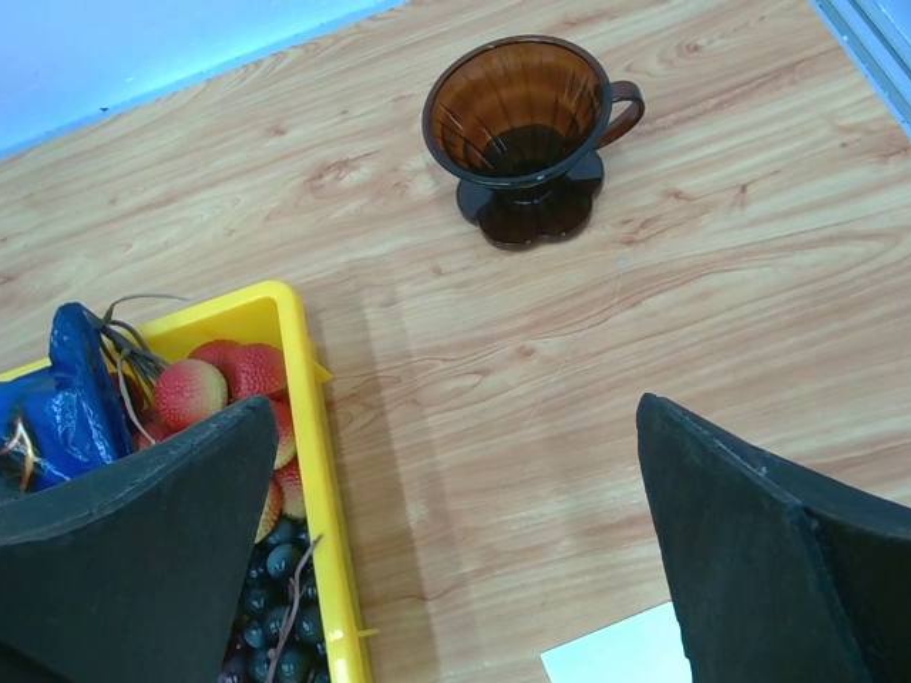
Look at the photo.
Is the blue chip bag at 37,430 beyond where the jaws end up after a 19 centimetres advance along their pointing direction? no
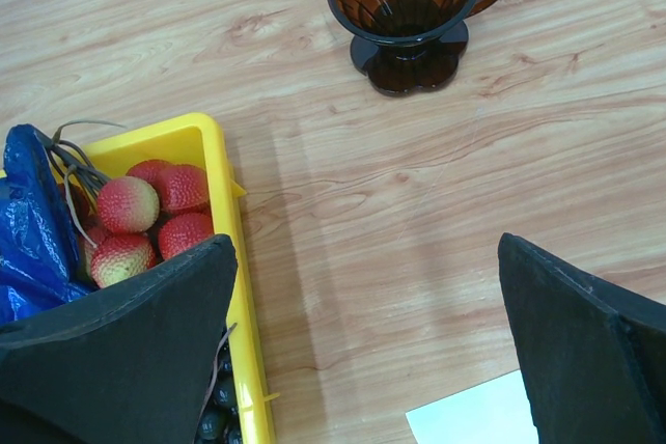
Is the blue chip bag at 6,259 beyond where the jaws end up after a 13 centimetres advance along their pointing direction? no
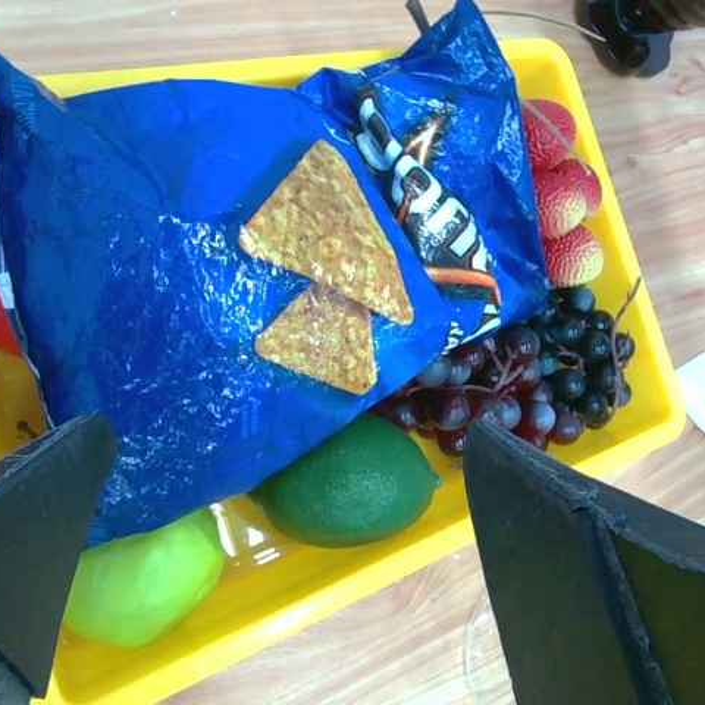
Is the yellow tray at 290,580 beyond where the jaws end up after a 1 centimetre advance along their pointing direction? yes
